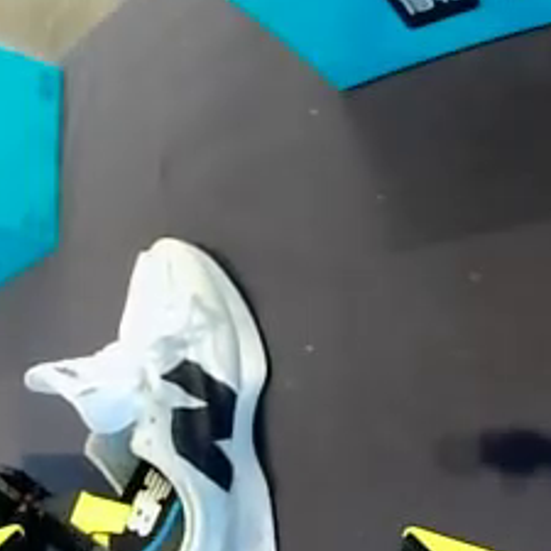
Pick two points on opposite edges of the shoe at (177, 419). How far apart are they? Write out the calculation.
Physical span ≈ 14.8 cm
Endpoints: (91, 458), (265, 380)
Span in the image = sqrt((265 - 91)^2 + (458 - 380)^2) = 191 px
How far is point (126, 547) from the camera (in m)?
0.351
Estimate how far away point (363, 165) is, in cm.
35.6
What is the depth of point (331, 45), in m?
0.307
